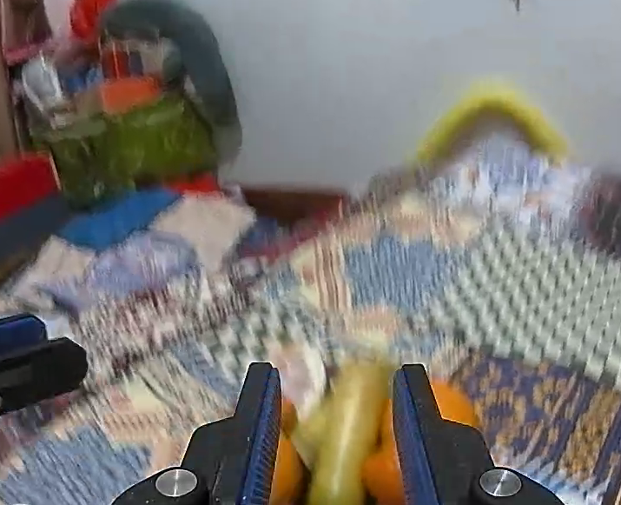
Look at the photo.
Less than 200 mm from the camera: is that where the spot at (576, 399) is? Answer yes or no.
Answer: no
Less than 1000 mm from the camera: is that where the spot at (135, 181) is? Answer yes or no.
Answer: no
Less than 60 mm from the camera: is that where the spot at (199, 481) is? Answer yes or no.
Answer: no
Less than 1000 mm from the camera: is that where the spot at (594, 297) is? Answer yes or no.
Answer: yes
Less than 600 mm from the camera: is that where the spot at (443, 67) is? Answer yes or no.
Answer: no
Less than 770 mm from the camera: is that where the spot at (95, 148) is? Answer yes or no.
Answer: no
